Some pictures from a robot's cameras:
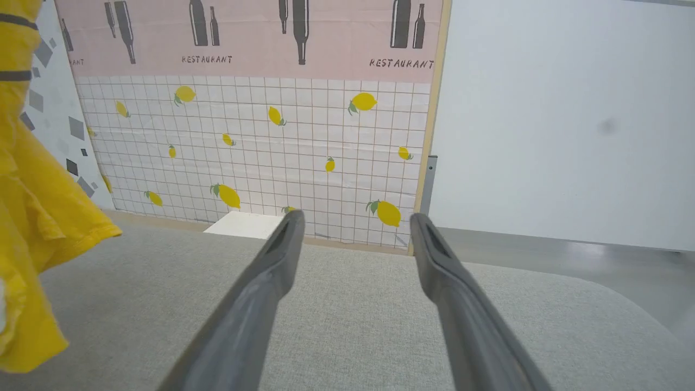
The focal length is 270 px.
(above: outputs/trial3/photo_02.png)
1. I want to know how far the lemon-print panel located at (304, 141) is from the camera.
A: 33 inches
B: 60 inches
A
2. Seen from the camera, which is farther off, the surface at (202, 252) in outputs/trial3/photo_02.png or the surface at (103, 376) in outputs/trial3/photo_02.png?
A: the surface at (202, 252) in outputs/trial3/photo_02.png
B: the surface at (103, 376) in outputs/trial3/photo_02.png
A
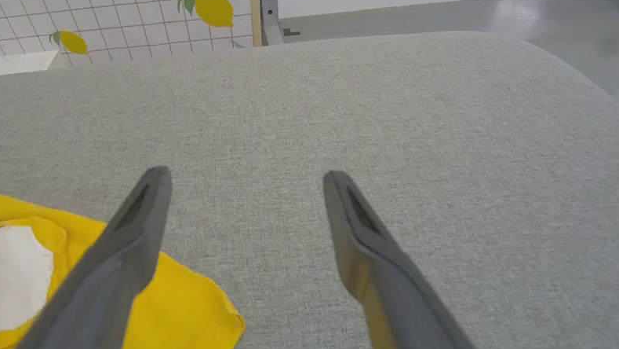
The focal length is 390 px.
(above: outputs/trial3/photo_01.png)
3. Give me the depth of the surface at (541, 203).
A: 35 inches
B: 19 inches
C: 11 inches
C
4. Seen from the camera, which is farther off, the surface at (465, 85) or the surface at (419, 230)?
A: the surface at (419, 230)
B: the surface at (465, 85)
B
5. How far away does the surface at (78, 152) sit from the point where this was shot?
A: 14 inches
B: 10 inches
B
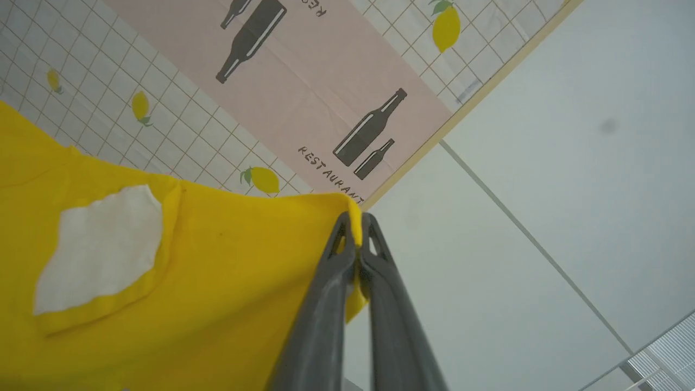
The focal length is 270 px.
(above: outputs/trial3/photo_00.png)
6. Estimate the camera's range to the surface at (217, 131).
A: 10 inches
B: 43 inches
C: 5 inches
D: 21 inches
D
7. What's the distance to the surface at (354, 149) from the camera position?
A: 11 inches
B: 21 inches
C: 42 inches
B
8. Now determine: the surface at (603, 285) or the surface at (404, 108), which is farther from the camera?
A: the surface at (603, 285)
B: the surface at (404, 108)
A
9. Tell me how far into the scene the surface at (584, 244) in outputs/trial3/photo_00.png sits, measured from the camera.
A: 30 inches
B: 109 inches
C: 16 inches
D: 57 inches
A
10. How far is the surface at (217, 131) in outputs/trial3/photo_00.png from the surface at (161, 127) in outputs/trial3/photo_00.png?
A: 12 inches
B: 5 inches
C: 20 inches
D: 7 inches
B
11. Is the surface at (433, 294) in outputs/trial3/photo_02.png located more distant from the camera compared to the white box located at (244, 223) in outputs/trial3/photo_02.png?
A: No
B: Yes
A
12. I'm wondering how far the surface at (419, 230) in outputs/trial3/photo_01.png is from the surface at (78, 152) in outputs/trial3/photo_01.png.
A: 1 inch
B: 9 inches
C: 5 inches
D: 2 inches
B
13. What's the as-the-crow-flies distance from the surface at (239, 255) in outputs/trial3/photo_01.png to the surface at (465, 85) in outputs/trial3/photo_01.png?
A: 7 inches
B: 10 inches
B
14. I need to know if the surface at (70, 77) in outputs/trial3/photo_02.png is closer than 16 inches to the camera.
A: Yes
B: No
B
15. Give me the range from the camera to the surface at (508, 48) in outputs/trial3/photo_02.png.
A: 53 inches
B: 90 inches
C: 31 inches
C
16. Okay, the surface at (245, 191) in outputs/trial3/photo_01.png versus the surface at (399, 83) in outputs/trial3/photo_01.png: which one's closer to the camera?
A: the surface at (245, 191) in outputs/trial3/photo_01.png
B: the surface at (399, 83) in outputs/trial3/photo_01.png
A
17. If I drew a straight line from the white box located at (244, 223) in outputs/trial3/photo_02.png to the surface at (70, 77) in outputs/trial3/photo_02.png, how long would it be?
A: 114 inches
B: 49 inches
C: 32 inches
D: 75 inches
C
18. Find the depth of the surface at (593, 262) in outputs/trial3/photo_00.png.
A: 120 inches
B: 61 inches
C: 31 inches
C
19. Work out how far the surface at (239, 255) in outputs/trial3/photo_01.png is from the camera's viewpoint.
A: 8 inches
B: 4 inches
A
